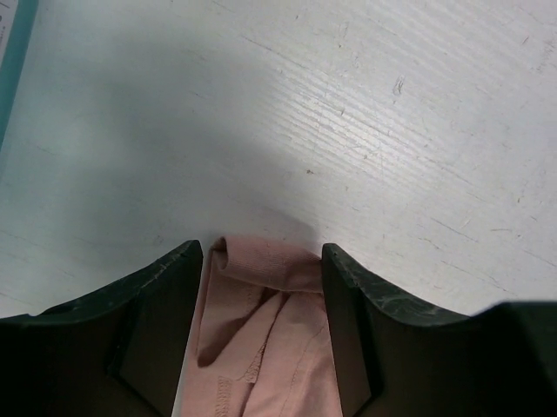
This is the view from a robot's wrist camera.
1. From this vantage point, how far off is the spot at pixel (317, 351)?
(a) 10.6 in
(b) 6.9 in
b
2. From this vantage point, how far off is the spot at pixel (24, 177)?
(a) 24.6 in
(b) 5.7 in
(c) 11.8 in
b
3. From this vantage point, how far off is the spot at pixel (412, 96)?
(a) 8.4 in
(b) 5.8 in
b
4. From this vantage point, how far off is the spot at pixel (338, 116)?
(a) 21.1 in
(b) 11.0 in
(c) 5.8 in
c
